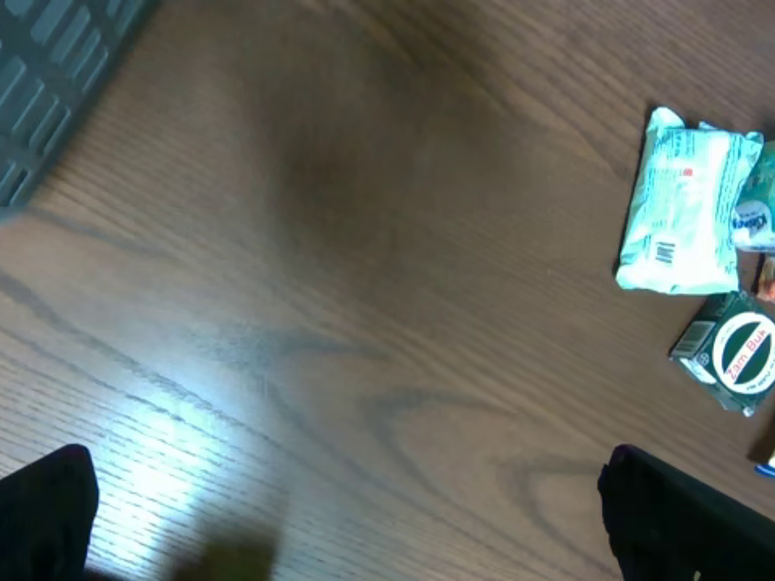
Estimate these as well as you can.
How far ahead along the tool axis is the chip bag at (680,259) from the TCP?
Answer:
24.7 cm
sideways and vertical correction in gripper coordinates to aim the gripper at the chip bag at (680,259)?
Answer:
22.1 cm to the right and 5.9 cm down
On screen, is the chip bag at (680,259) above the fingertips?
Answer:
yes
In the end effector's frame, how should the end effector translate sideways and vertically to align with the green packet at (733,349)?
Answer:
26.6 cm to the right and 11.9 cm down
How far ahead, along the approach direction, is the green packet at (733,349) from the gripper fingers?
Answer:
23.1 cm
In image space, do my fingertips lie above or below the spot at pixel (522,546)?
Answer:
above
